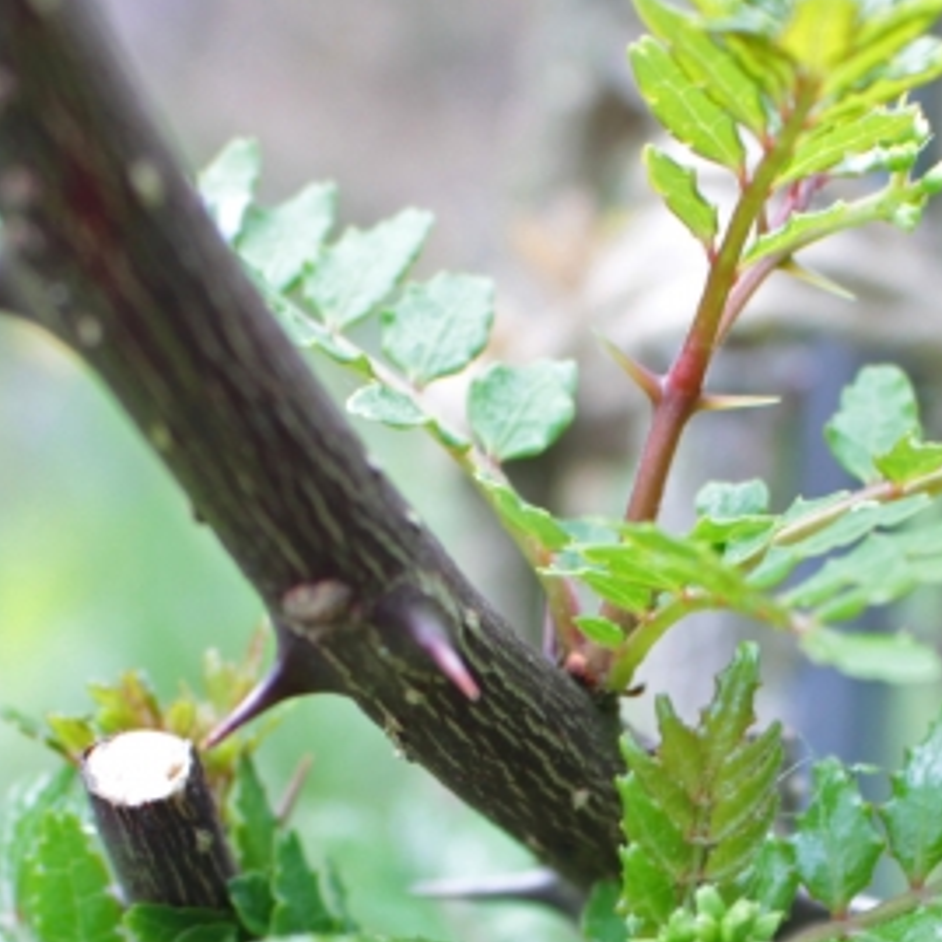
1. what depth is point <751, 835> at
22.6 cm
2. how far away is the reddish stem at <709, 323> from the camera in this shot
21.7 cm
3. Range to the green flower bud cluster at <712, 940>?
21.9 cm
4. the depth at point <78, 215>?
19.0 cm
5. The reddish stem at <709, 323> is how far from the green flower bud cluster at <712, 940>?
5.1 cm
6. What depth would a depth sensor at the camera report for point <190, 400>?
19.9 cm
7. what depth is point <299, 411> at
20.2 cm
